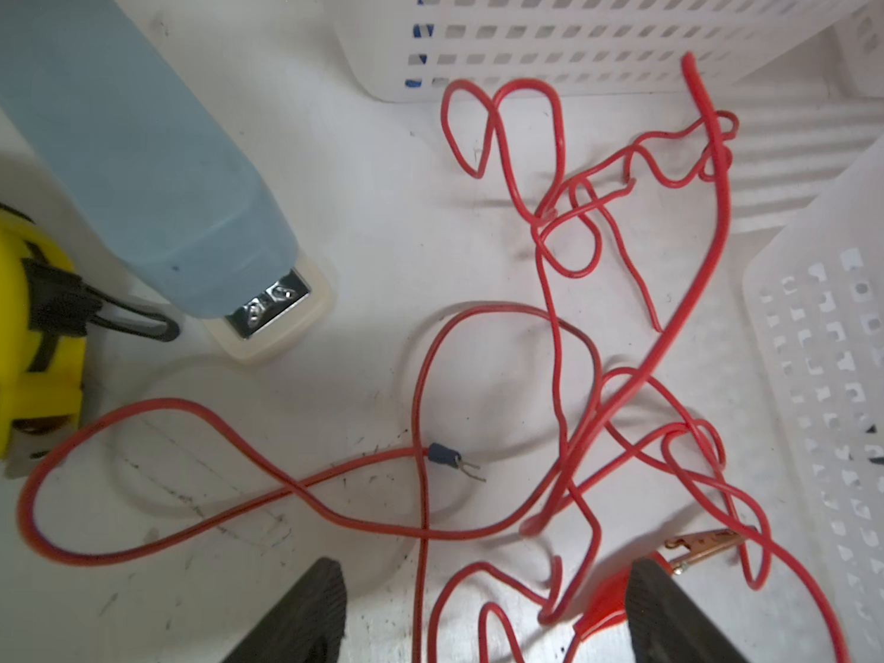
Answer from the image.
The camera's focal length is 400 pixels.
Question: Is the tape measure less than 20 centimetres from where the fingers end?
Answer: Yes

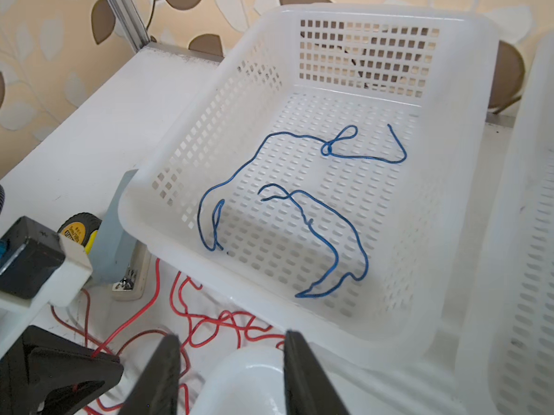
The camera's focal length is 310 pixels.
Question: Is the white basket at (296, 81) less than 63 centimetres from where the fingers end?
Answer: Yes

